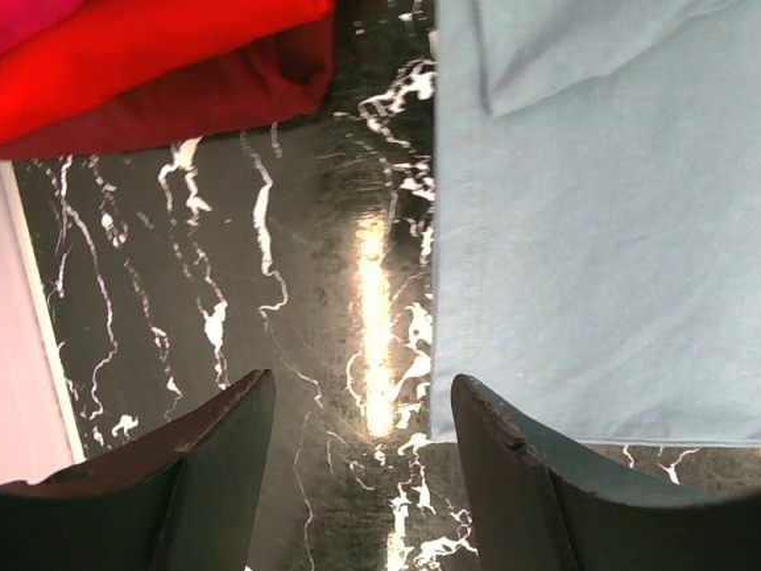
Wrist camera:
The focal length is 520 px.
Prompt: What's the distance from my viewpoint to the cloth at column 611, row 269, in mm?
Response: about 256mm

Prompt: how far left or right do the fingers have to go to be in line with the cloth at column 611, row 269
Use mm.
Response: right by 123mm

